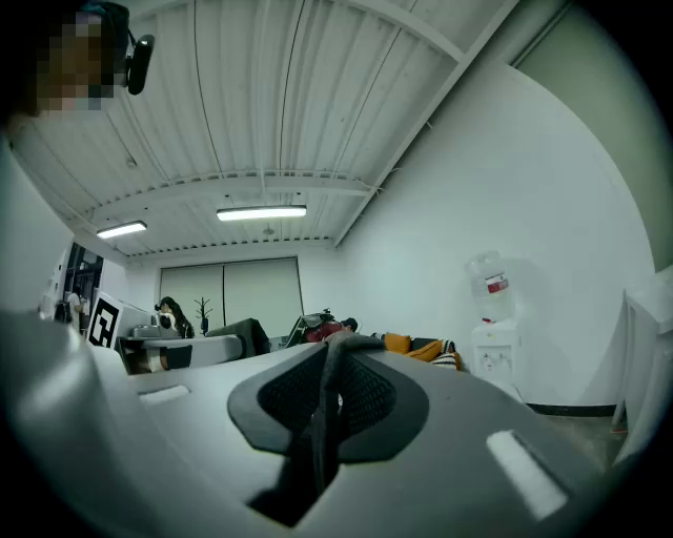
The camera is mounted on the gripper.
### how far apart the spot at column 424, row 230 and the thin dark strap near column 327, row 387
6.0 ft

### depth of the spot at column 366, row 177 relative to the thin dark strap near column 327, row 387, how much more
6.6 ft

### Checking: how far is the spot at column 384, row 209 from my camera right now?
7.2 ft

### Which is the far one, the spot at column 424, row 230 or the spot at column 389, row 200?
the spot at column 389, row 200

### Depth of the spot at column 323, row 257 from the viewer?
12.4 ft

